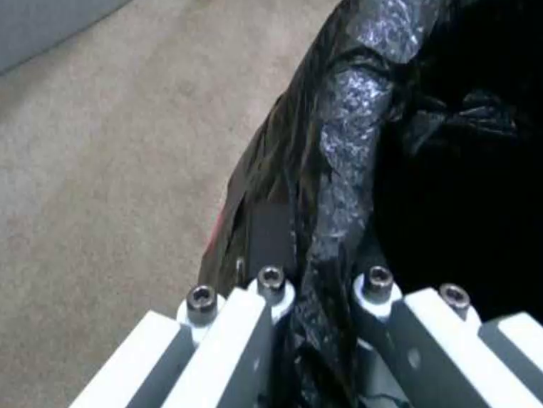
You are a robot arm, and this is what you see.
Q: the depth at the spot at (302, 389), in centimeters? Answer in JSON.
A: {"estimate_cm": 9.0}
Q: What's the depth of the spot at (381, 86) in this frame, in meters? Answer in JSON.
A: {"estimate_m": 0.109}
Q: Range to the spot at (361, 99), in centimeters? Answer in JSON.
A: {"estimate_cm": 10.7}
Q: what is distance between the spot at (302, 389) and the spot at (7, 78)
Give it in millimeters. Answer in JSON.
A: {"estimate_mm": 618}
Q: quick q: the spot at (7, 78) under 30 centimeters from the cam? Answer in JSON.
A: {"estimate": false}
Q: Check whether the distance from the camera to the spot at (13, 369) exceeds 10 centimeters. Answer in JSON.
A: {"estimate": true}
